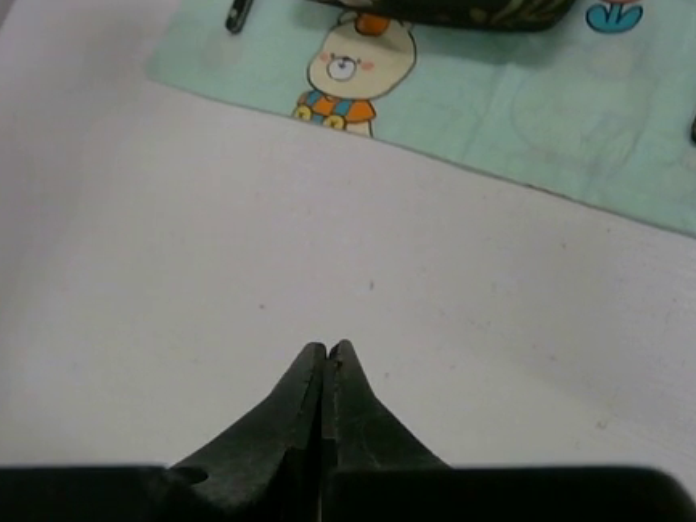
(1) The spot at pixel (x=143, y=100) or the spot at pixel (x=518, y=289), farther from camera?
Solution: the spot at pixel (x=143, y=100)
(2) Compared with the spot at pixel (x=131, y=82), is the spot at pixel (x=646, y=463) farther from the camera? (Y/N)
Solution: N
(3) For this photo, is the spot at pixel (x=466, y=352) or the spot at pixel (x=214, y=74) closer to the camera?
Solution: the spot at pixel (x=466, y=352)
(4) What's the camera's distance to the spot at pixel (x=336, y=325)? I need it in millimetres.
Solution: ~345mm
